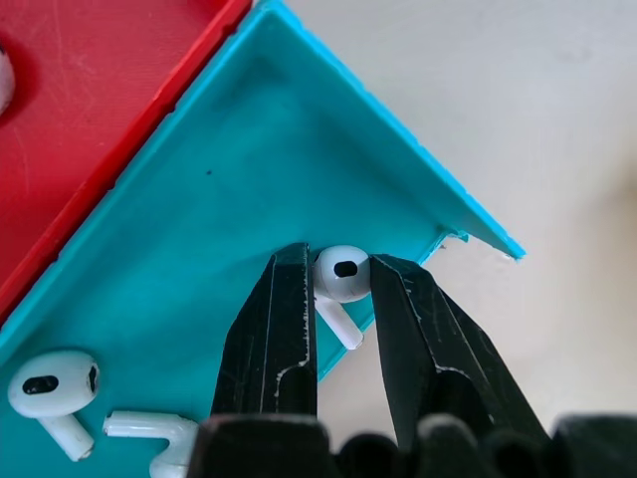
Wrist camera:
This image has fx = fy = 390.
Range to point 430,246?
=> 12.0 centimeters
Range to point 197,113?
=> 8.3 centimeters
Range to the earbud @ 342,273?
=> 9.9 centimeters
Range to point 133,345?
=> 11.1 centimeters
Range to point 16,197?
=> 9.9 centimeters
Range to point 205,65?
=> 7.2 centimeters
